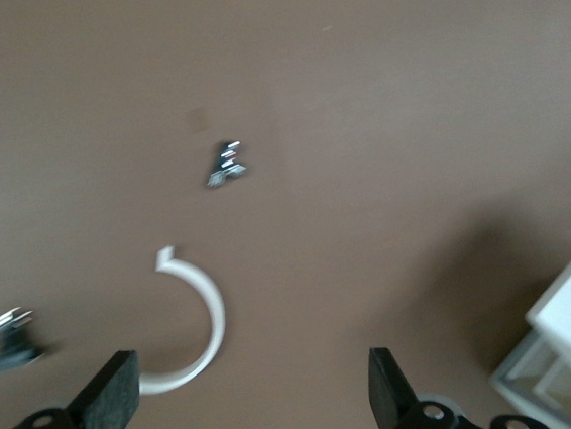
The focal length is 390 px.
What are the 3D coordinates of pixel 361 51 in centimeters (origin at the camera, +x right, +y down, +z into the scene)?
(10.5, -22.5, 53.8)

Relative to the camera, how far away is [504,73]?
580 mm

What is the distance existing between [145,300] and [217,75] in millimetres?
304

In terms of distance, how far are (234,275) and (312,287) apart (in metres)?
0.108

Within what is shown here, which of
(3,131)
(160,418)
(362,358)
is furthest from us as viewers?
(362,358)

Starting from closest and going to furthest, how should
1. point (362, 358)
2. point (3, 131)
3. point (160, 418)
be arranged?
point (3, 131) → point (160, 418) → point (362, 358)

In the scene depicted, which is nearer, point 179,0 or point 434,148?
point 179,0

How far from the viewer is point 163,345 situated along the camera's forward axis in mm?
503

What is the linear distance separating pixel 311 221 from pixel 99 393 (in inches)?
16.85

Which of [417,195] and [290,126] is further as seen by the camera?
[417,195]

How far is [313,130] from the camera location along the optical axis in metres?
0.529

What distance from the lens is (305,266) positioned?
534mm

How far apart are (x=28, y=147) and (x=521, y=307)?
0.720m

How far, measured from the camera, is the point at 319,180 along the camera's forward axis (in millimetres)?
533

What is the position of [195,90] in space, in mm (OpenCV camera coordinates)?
(-116, -160, 499)

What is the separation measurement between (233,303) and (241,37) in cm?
34.9

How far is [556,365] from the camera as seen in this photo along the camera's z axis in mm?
507

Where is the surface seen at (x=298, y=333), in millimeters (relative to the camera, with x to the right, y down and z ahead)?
(17, 163, 536)

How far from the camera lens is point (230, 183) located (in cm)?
51.1

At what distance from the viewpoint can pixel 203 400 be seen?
51.5 cm

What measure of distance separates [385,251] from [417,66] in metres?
0.268

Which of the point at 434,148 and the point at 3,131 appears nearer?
the point at 3,131

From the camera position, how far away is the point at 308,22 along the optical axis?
52.2 cm
